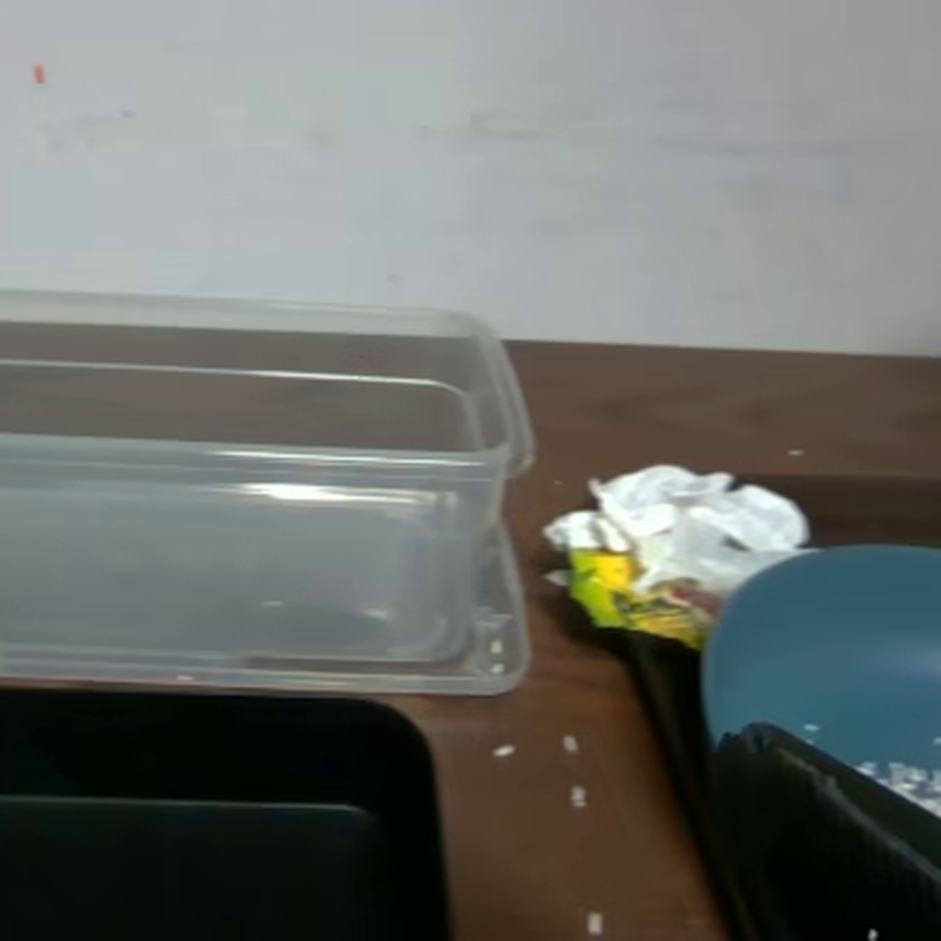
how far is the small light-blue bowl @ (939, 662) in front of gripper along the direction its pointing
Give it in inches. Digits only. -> 7.3
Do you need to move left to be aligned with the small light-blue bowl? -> No
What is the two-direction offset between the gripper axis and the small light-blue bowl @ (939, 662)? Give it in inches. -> 8.8 right / 5.3 down
